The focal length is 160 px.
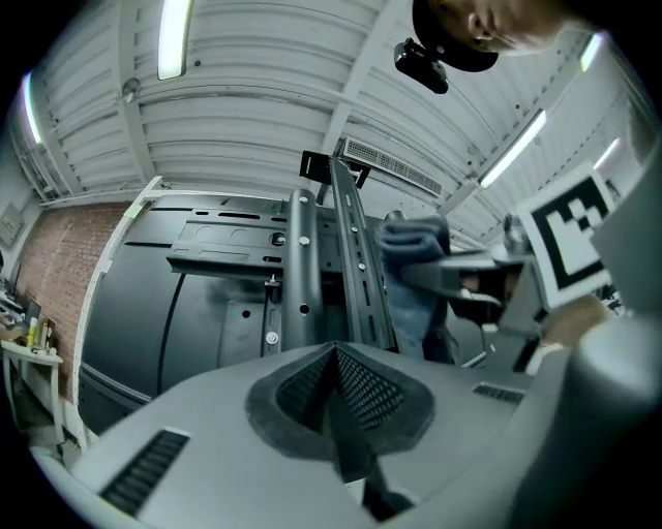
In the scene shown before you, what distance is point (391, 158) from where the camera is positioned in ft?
4.099

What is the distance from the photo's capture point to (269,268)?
0.230m

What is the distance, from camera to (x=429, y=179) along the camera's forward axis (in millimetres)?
1413

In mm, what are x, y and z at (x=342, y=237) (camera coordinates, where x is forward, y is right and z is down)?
(298, 22, -55)

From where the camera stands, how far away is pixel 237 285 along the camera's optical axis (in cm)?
27.7

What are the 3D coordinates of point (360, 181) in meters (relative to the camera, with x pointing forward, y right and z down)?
(0.586, 0.119, -0.344)

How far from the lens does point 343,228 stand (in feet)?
1.024

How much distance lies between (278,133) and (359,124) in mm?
758

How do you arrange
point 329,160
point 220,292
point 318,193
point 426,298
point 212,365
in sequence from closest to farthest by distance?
1. point 426,298
2. point 212,365
3. point 220,292
4. point 329,160
5. point 318,193

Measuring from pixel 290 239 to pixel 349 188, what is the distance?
10.91 inches

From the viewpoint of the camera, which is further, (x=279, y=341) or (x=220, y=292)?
(x=220, y=292)

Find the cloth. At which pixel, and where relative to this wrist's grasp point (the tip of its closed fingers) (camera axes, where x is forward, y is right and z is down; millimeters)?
(414, 243), offset (17, 65, -73)

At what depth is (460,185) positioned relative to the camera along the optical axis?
5.375ft

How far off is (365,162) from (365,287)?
4.464 ft

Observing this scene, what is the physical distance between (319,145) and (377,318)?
65.87 inches

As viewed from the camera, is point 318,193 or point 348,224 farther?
point 318,193

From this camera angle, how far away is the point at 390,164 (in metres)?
1.269

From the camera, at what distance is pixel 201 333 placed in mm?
208
